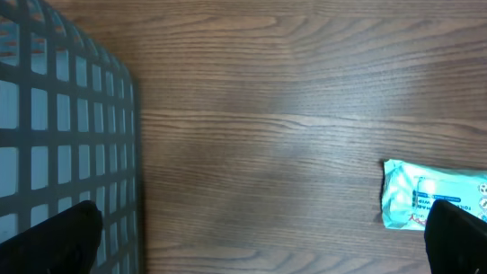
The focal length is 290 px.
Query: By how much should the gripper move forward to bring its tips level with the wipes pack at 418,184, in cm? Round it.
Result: 18 centimetres
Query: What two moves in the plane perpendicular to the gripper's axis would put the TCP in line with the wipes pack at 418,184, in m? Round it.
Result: 0.18 metres to the right / 0.13 metres down
